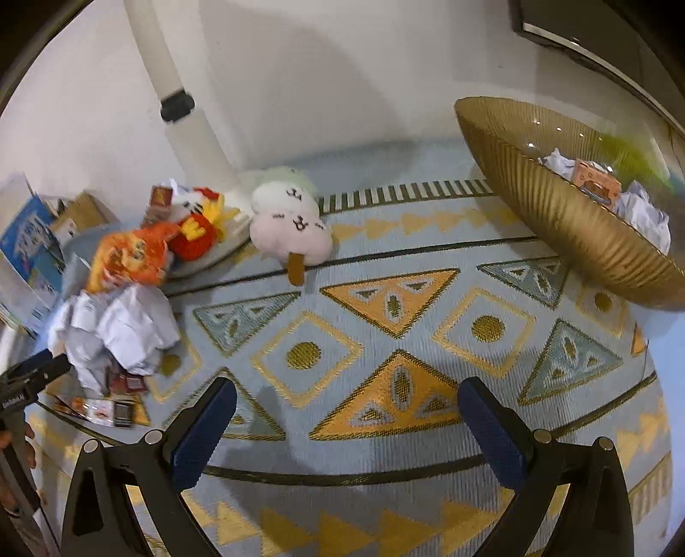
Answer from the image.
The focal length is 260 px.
The z-distance from the camera to the pink-and-white plush at (290, 223) is 13.7 centimetres.
Straight-line distance, the red plush at (196, 227) to the mat at (399, 300): 13.3 centimetres.
The range offset of the red plush at (196, 227) beyond the orange packet at (127, 253) is 3.4 centimetres.
In this photo, of the spot at (271, 110) and the mat at (399, 300), the one closer to the camera is the mat at (399, 300).
For the spot at (425, 406) versus the spot at (147, 245), closer to the camera is the spot at (425, 406).
Of the spot at (233, 275) and the spot at (131, 204), the lower depth value goes to the spot at (233, 275).
Seen from the camera, the spot at (267, 250) lies at a depth of 13.9 centimetres.
